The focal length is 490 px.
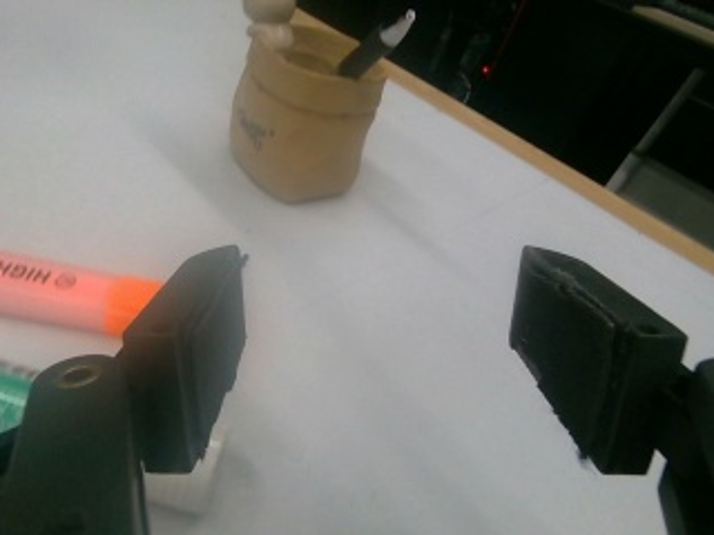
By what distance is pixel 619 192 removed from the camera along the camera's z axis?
157.1 cm

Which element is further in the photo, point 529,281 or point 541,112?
point 541,112

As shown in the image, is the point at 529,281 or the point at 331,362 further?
the point at 331,362

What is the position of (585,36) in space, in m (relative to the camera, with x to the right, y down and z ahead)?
(0.708, -0.717, 1.518)

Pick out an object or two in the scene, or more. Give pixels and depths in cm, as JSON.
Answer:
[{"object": "highlighter", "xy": [12, 286], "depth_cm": 17.1}, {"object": "pot", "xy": [304, 123], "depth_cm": 24.6}]

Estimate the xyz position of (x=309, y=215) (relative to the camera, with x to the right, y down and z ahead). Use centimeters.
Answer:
(-2.7, -3.0, 27.6)

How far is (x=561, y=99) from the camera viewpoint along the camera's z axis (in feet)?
5.295

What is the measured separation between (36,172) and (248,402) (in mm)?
167

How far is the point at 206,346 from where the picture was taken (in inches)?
2.97

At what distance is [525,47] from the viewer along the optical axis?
5.743 feet

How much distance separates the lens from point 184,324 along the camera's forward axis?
0.071m

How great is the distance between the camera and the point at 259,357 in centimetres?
19.4

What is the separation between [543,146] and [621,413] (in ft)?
5.876

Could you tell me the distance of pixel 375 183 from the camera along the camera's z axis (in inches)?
12.68

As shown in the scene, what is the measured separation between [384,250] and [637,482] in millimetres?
155

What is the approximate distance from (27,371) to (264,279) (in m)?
0.106

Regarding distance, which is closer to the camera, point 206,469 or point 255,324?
point 206,469

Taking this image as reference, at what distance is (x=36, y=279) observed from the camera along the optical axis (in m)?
0.174
